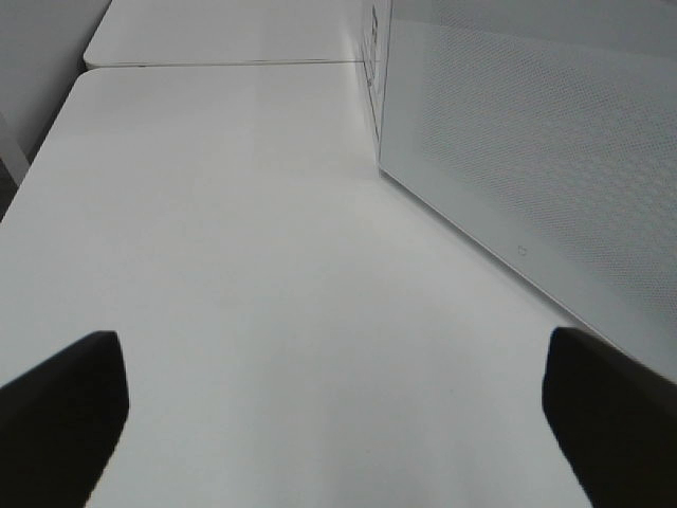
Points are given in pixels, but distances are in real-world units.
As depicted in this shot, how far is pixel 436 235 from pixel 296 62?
0.35 meters

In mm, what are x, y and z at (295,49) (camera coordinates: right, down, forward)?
(-56, -251, 724)

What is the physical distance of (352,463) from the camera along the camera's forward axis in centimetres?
34.2

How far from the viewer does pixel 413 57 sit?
0.42 metres

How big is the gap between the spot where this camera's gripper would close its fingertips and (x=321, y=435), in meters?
0.26

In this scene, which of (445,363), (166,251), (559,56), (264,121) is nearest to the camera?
(559,56)

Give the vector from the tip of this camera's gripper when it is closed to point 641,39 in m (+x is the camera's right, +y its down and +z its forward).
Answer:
(0.162, -0.133, 0.158)

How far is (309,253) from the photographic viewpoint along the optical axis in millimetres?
469

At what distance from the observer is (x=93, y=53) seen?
72.4cm

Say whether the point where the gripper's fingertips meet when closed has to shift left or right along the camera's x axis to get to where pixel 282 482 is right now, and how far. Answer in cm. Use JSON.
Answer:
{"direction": "left", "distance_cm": 3.4}

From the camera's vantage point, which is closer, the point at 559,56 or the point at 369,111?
the point at 559,56

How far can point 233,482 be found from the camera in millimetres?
334

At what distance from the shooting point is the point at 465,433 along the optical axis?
0.35 meters

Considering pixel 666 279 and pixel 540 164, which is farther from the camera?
pixel 540 164

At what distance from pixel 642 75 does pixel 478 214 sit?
0.18m

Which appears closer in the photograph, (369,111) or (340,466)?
(340,466)

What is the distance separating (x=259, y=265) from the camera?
46.0 cm

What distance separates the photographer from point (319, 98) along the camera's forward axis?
2.094ft

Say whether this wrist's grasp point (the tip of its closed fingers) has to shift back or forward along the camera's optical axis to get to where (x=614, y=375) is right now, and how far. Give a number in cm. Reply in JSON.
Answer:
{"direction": "back", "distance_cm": 2.5}

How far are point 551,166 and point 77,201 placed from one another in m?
0.44

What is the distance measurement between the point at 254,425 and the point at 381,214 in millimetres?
229

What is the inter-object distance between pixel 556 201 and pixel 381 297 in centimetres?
15.4

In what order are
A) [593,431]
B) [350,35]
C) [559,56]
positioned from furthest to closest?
1. [350,35]
2. [559,56]
3. [593,431]

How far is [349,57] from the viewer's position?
0.70 meters

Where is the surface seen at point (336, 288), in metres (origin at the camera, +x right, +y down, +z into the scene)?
(0.000, 0.049, 0.441)

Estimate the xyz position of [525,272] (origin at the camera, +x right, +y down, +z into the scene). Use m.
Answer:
(0.156, 0.034, 0.434)

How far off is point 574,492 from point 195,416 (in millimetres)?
252
